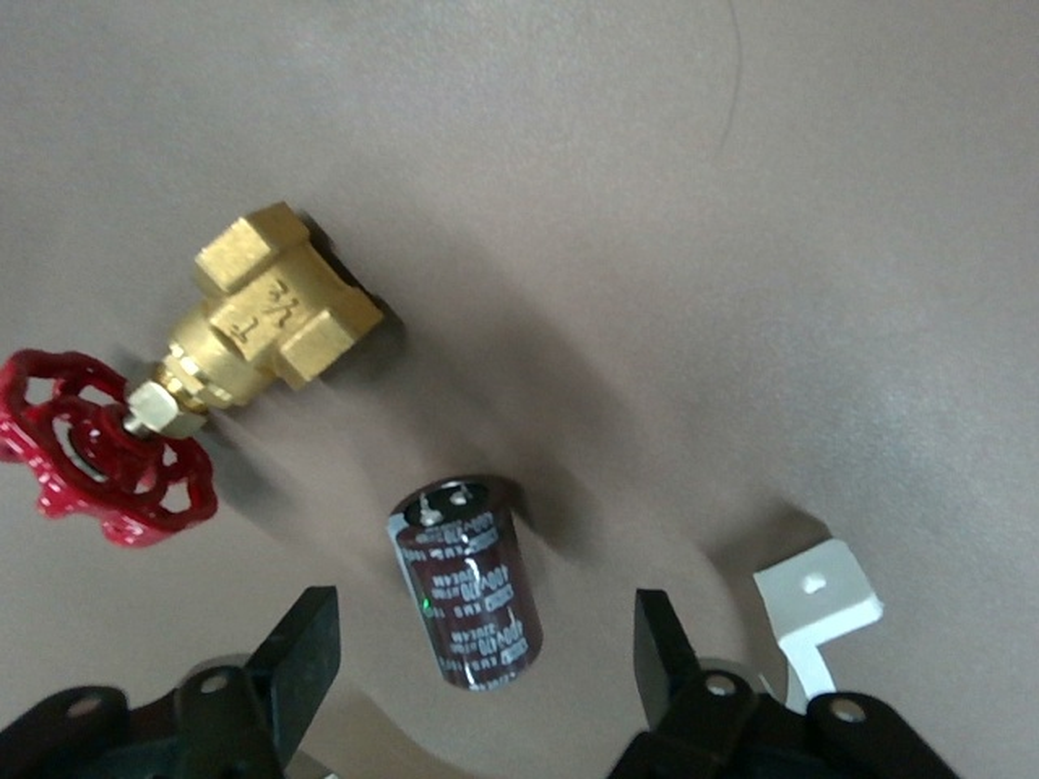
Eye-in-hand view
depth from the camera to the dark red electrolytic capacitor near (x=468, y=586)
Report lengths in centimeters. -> The dark red electrolytic capacitor near (x=468, y=586) sits about 14.7 cm away.
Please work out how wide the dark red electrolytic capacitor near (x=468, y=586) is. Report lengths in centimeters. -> About 2.8 cm, judging by the image.
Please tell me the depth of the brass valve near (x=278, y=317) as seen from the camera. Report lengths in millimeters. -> About 131 mm.
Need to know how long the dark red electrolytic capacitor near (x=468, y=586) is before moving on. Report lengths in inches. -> Roughly 2.1 in.
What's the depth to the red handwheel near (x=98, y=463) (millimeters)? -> 131 mm.
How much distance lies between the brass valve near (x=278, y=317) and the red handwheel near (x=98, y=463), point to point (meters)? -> roughly 0.049 m
